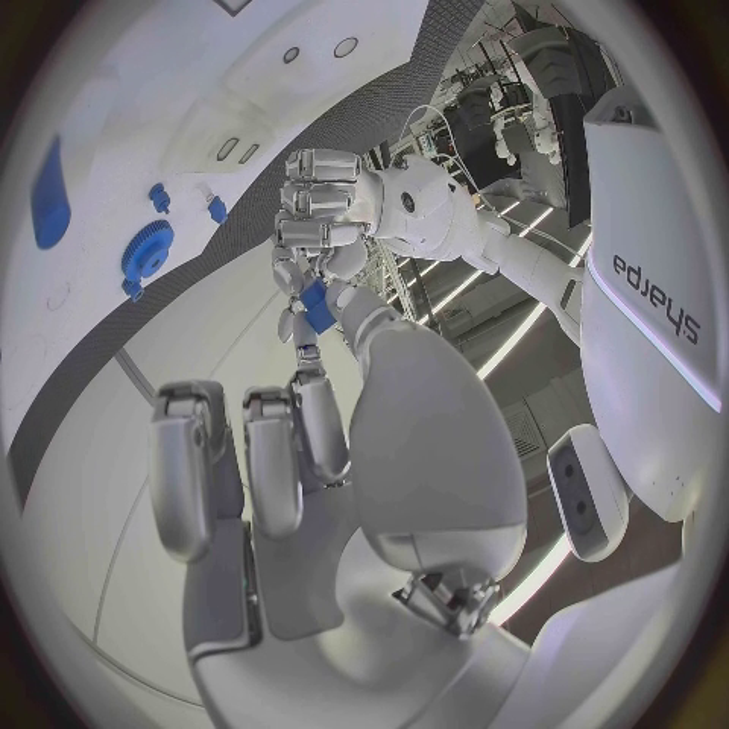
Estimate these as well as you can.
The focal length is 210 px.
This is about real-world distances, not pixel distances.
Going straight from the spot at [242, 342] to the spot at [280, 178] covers 1.069 metres.
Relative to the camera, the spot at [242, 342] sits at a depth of 1.163 metres.
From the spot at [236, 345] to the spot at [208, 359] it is 0.203 metres.
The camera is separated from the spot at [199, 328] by 0.901 metres.
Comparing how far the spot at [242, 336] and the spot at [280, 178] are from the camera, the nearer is the spot at [280, 178].
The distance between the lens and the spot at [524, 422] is 2.069 metres.
